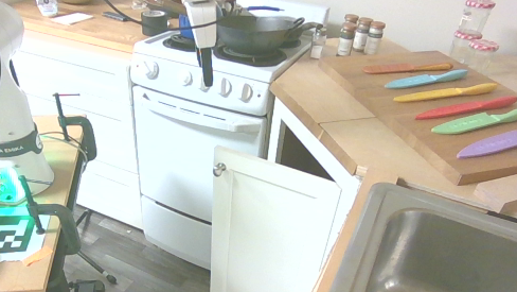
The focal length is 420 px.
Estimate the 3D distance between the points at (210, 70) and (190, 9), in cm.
14.4
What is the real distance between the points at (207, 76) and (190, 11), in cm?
15.4
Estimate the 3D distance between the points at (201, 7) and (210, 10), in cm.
1.5
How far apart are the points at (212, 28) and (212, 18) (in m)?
0.016
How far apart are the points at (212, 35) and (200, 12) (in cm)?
4.5
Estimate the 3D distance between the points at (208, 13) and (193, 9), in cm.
2.7
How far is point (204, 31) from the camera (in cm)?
75.7
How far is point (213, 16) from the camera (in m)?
0.746
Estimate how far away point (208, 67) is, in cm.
85.0
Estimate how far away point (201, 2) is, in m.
0.740
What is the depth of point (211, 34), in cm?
76.2
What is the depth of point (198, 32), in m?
0.757
